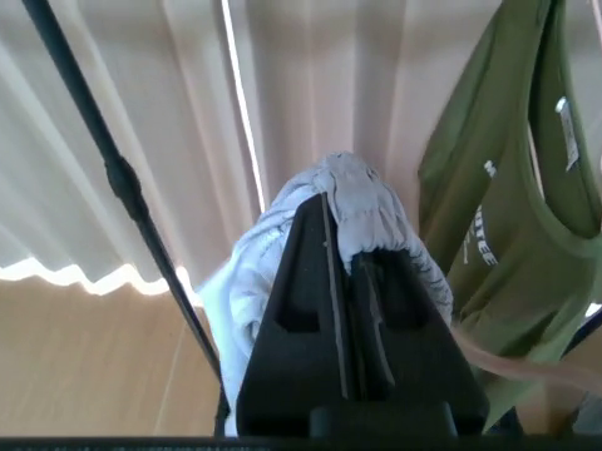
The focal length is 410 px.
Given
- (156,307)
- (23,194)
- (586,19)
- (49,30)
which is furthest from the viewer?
(156,307)

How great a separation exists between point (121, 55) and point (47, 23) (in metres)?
0.27

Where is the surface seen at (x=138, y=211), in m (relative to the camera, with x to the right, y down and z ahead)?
(-0.202, -0.018, 0.508)

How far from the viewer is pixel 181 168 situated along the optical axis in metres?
0.77

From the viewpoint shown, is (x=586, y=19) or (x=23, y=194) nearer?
(x=586, y=19)

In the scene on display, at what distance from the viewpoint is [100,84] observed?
0.63 meters

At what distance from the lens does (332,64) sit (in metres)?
0.56

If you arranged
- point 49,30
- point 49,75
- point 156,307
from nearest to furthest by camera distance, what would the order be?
1. point 49,30
2. point 49,75
3. point 156,307

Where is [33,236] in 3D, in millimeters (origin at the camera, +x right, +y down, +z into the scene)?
(-703, 28, 1066)

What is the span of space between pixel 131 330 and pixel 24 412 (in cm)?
33.1

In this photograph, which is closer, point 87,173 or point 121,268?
point 87,173

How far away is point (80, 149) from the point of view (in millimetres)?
768

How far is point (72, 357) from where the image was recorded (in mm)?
1163

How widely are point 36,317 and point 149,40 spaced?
3.446ft

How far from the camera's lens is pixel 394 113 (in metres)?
0.64

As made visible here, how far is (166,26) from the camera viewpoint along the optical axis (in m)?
0.55

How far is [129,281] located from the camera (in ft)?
4.05

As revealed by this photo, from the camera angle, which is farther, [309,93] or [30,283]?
[30,283]

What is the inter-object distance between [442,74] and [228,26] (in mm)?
302

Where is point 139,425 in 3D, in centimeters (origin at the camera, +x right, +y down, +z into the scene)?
(-42.1, 52.3, 105.9)

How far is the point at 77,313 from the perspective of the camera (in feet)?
4.08

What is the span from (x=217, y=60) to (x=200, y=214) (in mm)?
386

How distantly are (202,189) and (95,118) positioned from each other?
395mm
